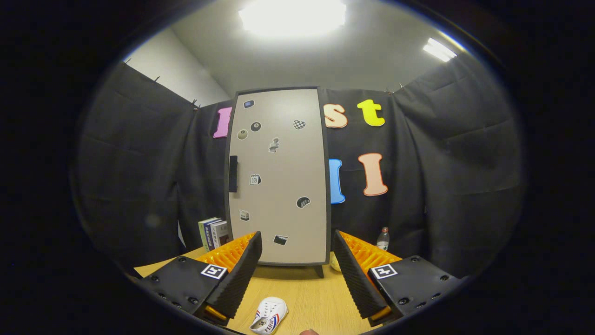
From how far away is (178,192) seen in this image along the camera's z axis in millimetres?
922

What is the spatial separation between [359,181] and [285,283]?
81.6cm

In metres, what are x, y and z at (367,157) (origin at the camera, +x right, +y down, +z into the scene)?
(0.446, -0.130, 0.967)

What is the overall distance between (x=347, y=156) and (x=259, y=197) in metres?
0.70

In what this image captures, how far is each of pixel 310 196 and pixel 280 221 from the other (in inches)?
5.66

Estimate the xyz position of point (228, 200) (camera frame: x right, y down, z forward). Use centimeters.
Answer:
(-27.0, 11.5, 51.0)

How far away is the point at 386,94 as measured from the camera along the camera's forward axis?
1002mm

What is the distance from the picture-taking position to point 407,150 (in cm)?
83.9

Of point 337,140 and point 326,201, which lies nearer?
point 326,201

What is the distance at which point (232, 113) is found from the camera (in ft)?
1.79

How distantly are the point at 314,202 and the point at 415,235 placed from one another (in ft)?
2.71

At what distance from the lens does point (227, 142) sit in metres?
0.53

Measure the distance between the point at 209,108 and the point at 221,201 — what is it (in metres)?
0.93

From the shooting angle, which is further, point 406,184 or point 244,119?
point 406,184

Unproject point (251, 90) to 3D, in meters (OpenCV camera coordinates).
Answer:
(-0.226, -0.422, 0.558)

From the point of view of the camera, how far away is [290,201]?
0.51 meters

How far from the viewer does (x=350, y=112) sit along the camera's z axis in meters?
1.03

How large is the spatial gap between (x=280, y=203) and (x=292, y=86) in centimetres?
55.3

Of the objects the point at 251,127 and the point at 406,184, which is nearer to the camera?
the point at 251,127

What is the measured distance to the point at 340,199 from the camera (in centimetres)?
95.5

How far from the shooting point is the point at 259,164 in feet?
1.71
